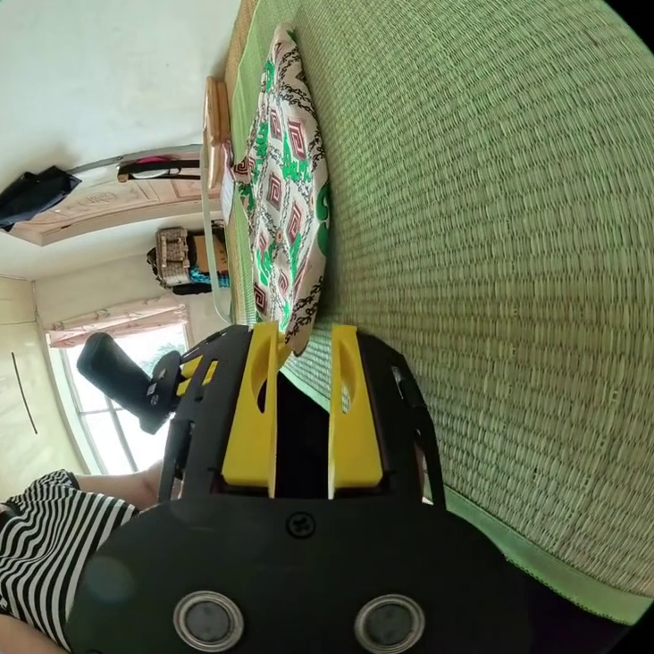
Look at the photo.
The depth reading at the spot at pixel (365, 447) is 7 centimeters.
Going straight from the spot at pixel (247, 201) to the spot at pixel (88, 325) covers 302 centimeters.
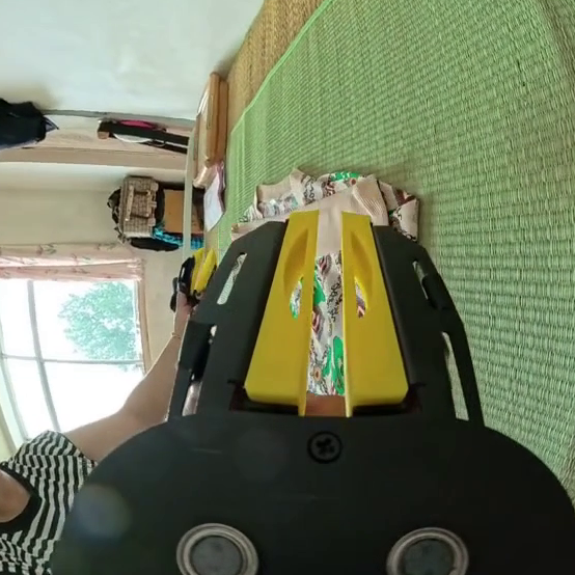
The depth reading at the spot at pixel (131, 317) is 293 centimeters.
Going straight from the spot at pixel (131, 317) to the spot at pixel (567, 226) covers 338 centimeters.
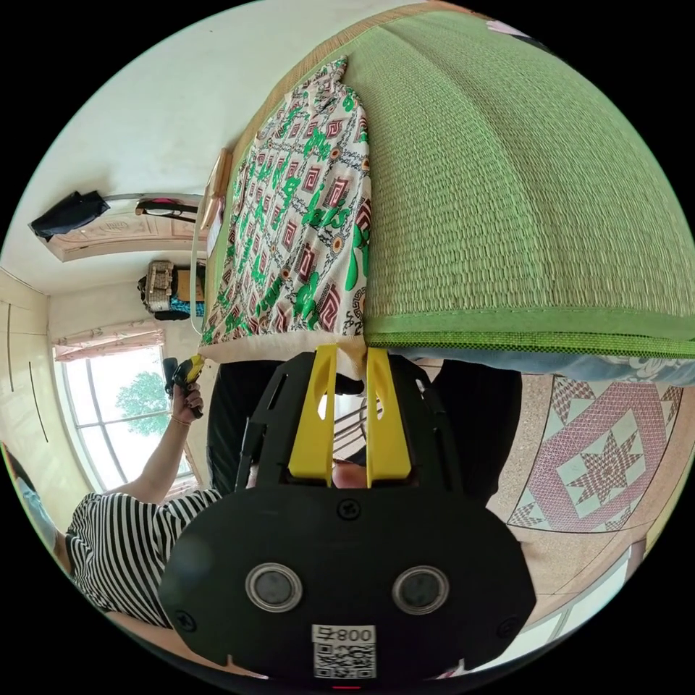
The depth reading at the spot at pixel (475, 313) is 11 centimeters.
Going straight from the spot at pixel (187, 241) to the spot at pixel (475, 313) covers 237 centimeters.
